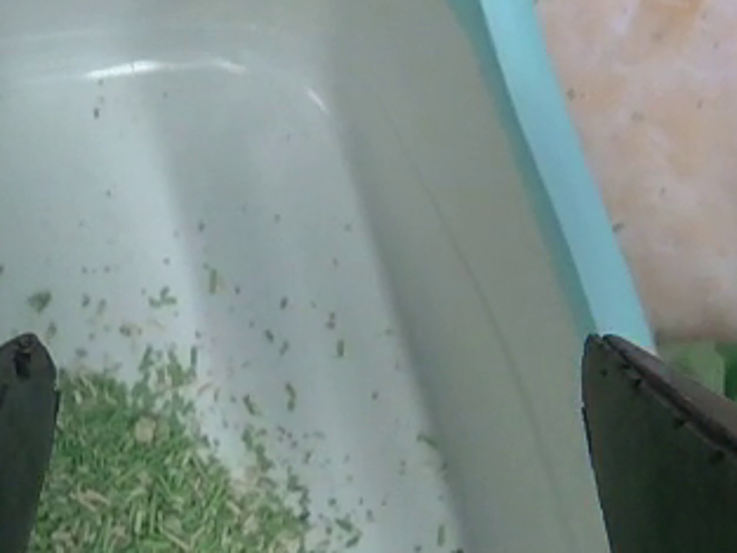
Measured from the camera, the surface at (403, 372) is 37 cm away.
The z-distance from the camera to the surface at (526, 57) is 23 cm.
In camera coordinates, the surface at (410, 464) has a depth of 36 cm.
